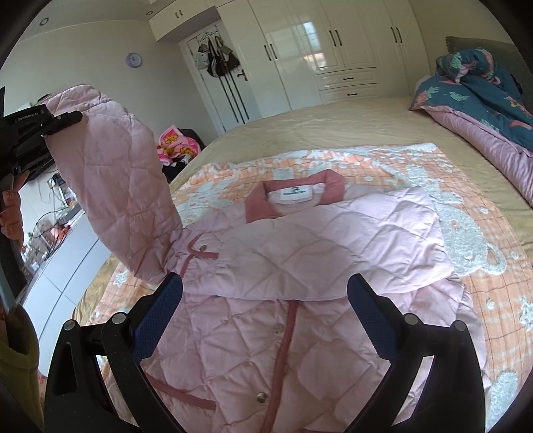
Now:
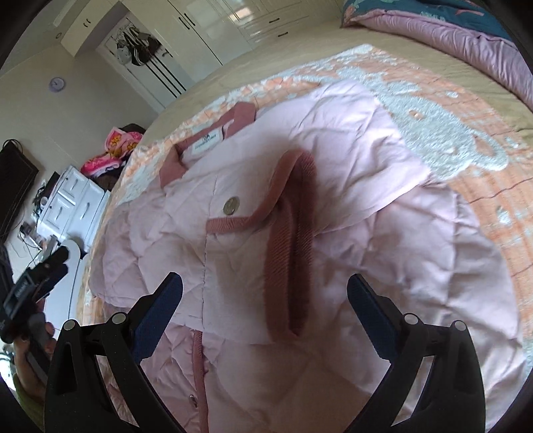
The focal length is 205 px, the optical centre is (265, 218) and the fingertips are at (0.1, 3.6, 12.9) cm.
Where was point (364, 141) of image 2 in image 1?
[423, 244]
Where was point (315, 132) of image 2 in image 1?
[396, 230]
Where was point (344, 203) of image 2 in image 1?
[405, 279]
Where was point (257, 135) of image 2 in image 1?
[354, 215]
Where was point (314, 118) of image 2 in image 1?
[396, 218]
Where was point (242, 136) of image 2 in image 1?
[340, 210]
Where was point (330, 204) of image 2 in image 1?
[396, 278]
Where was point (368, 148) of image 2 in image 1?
[424, 249]
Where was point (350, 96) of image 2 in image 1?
[421, 207]
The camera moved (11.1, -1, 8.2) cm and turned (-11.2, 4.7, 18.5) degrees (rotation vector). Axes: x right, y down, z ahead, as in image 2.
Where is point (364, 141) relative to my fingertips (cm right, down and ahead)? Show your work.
Same point in image 1: (423, 244)
Lens distortion: too large to triangulate
Estimated depth ≈ 15.5 cm
Right of the camera ≈ 8.7 cm
Down from the camera ≈ -6.8 cm
Offset = (right, down, depth) − fingertips = (8.7, -6.8, 15.5) − (0.1, 3.6, 12.9) = (8.6, -10.4, 2.6) cm
Between the fingers? no
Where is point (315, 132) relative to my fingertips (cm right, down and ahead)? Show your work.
Same point in image 1: (396, 230)
Lens distortion: too large to triangulate
Estimated depth ≈ 18.2 cm
Right of the camera ≈ 4.9 cm
Down from the camera ≈ -8.4 cm
Offset = (right, down, depth) − fingertips = (4.9, -8.4, 18.2) − (0.1, 3.6, 12.9) = (4.8, -12.0, 5.3) cm
Between the fingers? no
